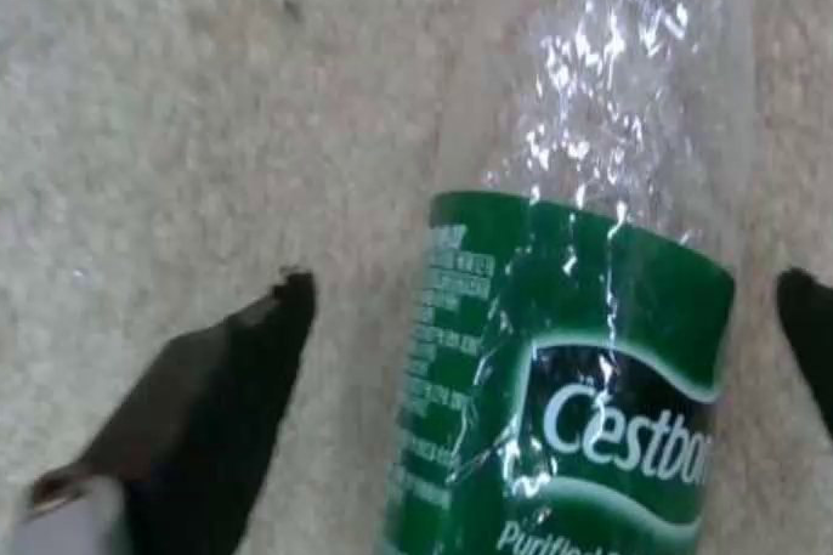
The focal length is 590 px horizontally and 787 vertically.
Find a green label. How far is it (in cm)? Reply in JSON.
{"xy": [534, 554], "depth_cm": 9.0}
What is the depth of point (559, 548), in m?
0.090
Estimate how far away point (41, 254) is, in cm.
16.2
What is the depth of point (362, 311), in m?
0.154
